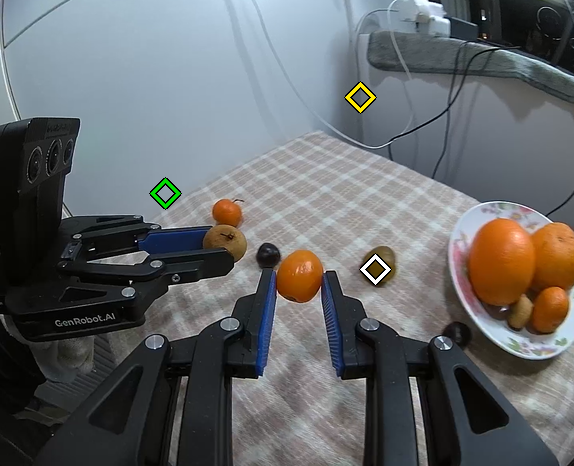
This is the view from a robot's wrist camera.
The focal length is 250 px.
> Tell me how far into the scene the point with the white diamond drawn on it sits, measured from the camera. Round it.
8 inches
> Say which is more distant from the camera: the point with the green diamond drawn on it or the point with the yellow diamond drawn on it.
The point with the yellow diamond drawn on it
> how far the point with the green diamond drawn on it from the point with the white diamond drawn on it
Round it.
13 inches
